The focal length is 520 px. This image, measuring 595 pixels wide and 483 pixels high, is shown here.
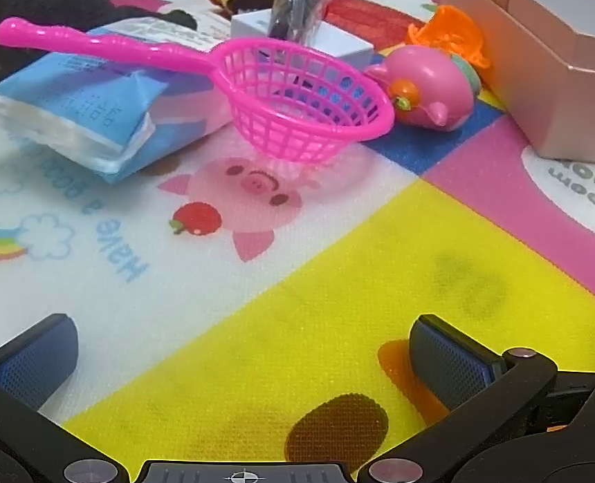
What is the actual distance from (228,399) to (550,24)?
0.226 m

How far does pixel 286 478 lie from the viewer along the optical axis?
6.3 cm

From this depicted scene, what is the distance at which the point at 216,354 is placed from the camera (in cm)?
15.0

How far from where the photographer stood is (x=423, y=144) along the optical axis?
24.1 cm

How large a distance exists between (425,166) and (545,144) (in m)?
0.070

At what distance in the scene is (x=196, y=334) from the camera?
0.508 feet

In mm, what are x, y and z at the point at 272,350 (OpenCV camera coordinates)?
(-7, 33, 153)

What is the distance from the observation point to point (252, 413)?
13.7 cm

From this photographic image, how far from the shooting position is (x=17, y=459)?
0.203 ft

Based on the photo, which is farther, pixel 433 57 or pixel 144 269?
pixel 433 57

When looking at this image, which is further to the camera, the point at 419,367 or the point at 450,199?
the point at 450,199

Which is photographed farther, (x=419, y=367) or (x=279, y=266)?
(x=279, y=266)

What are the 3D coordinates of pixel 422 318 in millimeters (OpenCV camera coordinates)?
(34, 21, 137)

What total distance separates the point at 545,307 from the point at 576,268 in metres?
0.031

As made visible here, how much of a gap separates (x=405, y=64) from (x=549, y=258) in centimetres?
10.9

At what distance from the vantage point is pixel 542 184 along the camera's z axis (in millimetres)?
225

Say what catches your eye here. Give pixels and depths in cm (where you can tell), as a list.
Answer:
- packet [89,108]: 17.0 cm
- net [297,101]

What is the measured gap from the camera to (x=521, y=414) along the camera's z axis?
8.1cm
